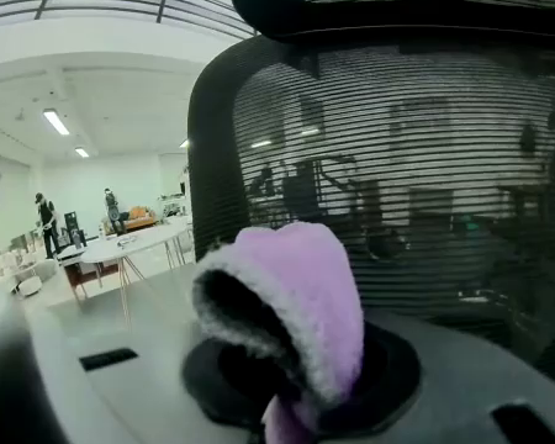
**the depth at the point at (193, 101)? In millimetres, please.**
160

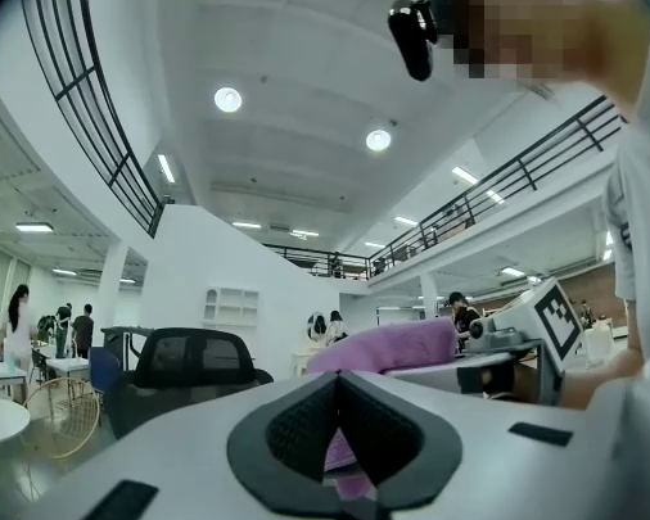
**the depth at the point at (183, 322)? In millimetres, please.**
2683

